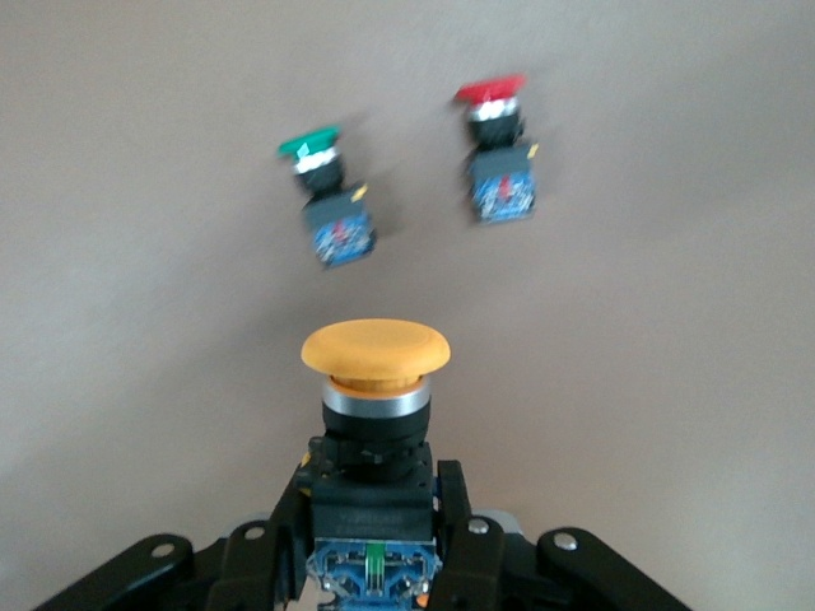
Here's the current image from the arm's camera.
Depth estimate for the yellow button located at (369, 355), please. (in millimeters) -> 127
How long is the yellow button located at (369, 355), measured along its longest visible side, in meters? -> 0.039
